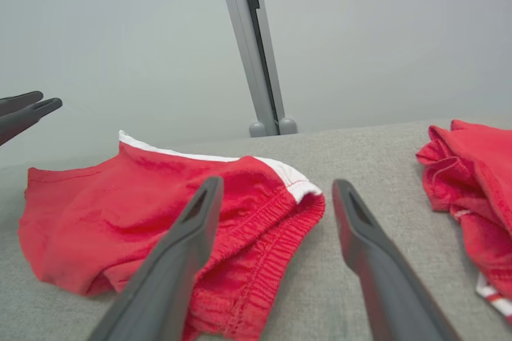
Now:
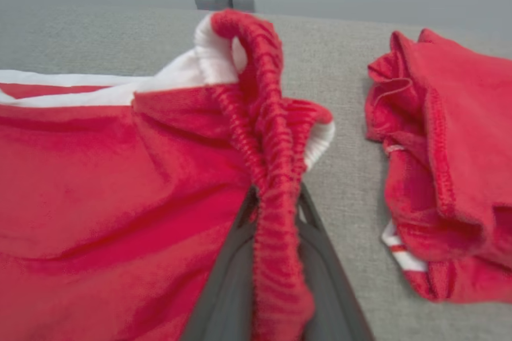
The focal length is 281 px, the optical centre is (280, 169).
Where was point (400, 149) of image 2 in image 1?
[467, 213]
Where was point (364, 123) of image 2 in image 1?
[427, 199]
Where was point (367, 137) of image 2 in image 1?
[433, 209]
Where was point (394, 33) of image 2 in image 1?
[430, 127]
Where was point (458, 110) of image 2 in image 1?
[506, 173]
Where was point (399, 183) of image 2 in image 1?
[476, 239]
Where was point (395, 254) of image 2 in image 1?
[494, 303]
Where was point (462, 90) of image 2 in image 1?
[503, 158]
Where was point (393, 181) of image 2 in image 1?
[470, 239]
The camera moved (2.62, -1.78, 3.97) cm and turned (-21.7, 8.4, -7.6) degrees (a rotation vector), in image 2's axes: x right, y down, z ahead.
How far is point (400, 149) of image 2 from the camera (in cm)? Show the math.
In image 1: (467, 213)
Lens distortion: small
With the camera's turn undone = (467, 213) rotated by (21.7, -8.4, 7.6) degrees = (412, 126)
Parallax in y = 126 - 149 = -23 px
Pixels from centre = 126 - 169 = -43 px
Depth = (focal length × move down - pixels from centre × move ahead) / parallax = (281 × (-1.78) - (-43) × 3.97) / (-23) = (-500.18 - (-170.71)) / (-23) = -329.47 / (-23) = 14.3 cm
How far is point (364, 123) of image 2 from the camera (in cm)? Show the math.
In image 1: (427, 199)
Lens distortion: small
With the camera's turn undone = (427, 199) rotated by (21.7, -8.4, 7.6) degrees = (382, 108)
Parallax in x = 382 - 364 = 18 px
Pixels from centre = 382 - 280 = 102 px
Depth = (focal length × move right - pixels from centre × move ahead) / parallax = (281 × 2.62 - 102 × 3.97) / 18 = (736.22 - 404.94) / 18 = 331.28 / 18 = 18.4 cm
